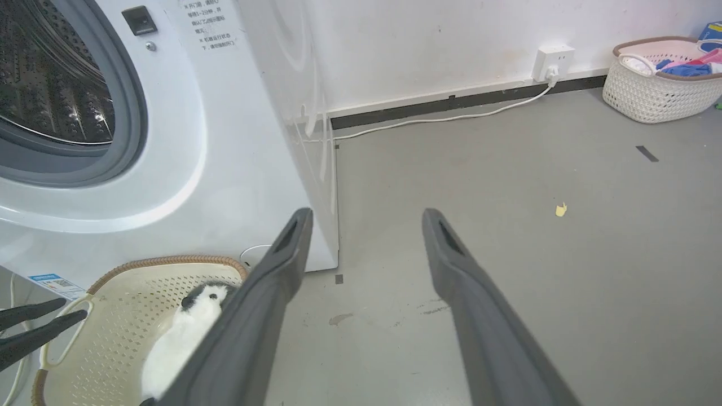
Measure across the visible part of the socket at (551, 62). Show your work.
True size ≈ 10.4 cm
Edge pixels: (536, 59), (569, 67)
Apparent size = √((569 − 536)² + (67 − 59)²) = 34 px
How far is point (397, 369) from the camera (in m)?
0.444
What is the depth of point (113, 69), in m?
0.266
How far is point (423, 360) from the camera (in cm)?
44.7
